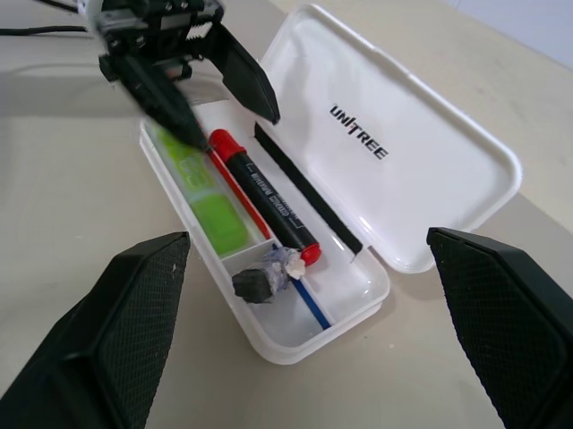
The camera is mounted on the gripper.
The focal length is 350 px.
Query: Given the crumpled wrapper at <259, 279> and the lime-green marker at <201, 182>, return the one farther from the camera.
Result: lime-green marker
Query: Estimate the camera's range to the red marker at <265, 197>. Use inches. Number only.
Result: 9.2
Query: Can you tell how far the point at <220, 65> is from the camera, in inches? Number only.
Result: 9.6
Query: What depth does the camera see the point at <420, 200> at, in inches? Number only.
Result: 8.9
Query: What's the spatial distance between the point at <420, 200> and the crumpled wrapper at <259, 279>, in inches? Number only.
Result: 4.7
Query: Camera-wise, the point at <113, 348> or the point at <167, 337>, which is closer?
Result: point at <113, 348>
